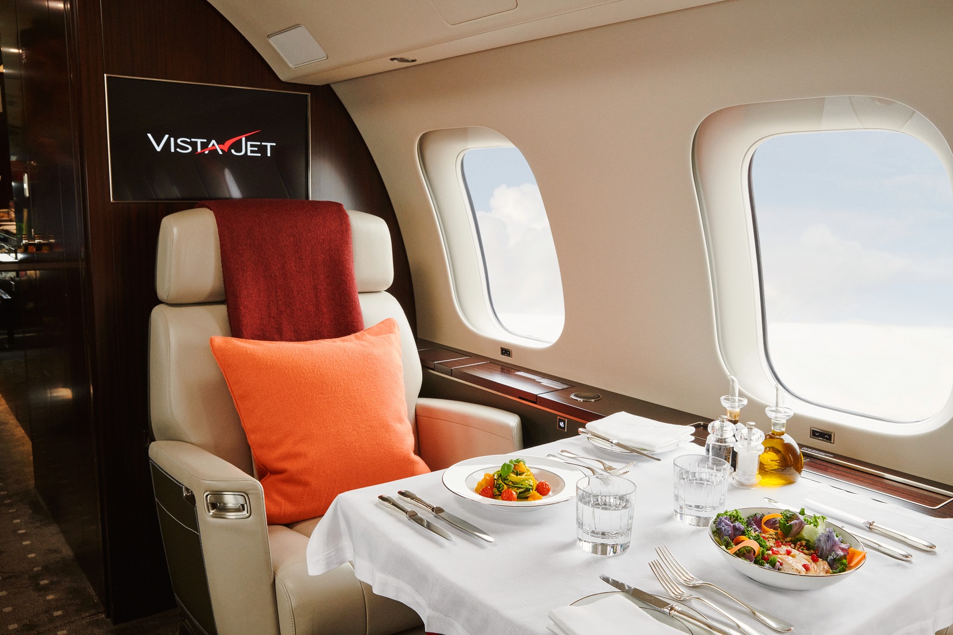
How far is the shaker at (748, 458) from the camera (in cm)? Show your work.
Edges: (752, 421), (743, 487)
Real size ≈ 11.6 cm
Size in the image = sqrt((752 - 743)^2 + (487 - 421)^2) = 67 px
Focal length ≈ 820 px
Depth = focal length * real size / size in the image = 820 * 11.6 / 67 = 142.0 cm
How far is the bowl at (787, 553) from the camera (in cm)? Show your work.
Edges: (708, 528), (866, 557)
Real size ≈ 22.1 cm
Size in the image = sqrt((866 - 708)^2 + (557 - 528)^2) = 161 px
Depth = focal length * real size / size in the image = 820 * 22.1 / 161 = 112.6 cm
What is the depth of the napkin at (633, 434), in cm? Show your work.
Edges: (589, 422), (685, 442)
Real size ≈ 19.5 cm
Size in the image = sqrt((685 - 589)^2 + (442 - 422)^2) = 98 px
Depth = focal length * real size / size in the image = 820 * 19.5 / 98 = 163.2 cm
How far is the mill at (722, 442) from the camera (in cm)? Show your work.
Edges: (724, 416), (718, 457)
Real size ≈ 7.6 cm
Size in the image = sqrt((724 - 718)^2 + (457 - 416)^2) = 41 px
Depth = focal length * real size / size in the image = 820 * 7.6 / 41 = 152.0 cm
